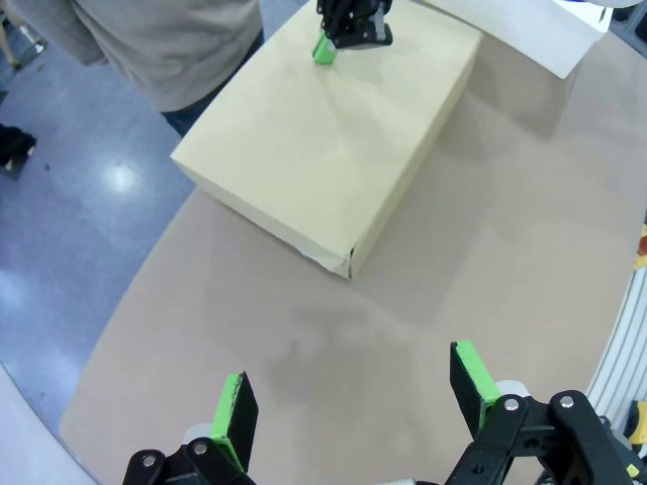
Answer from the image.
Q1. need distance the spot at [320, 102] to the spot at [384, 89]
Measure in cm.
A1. 6.8

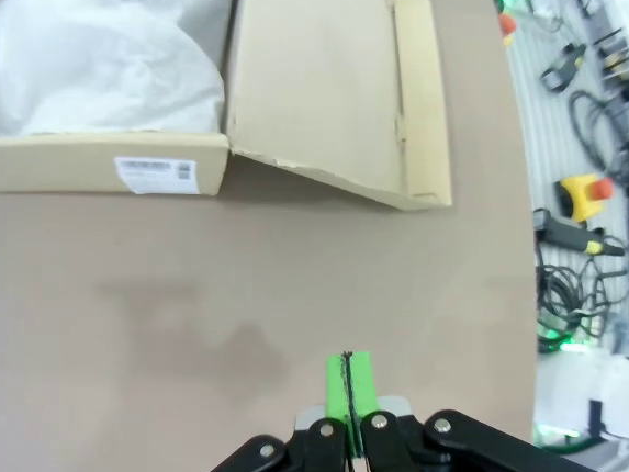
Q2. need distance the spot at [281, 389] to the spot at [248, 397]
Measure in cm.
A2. 2.9

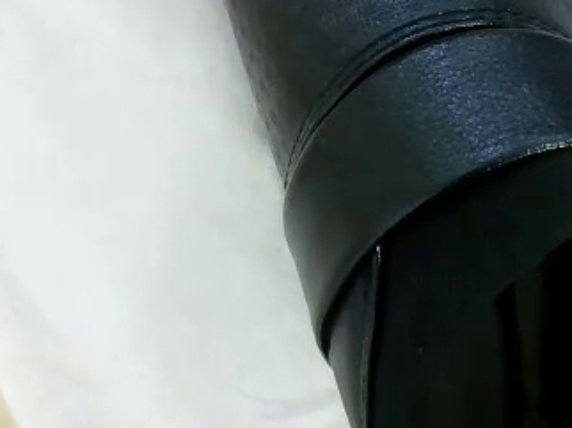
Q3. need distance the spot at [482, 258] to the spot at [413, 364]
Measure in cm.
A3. 1.9

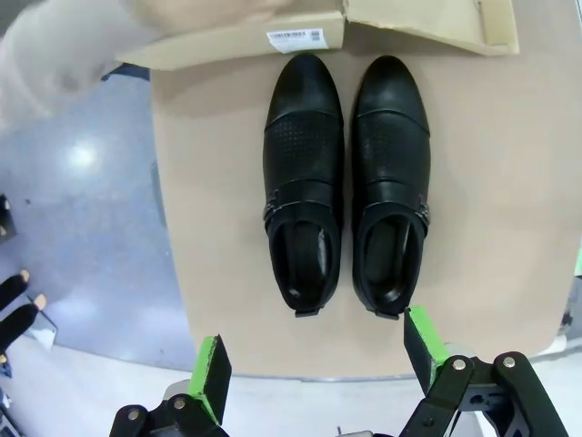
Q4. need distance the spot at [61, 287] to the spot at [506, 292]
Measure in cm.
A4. 203.2

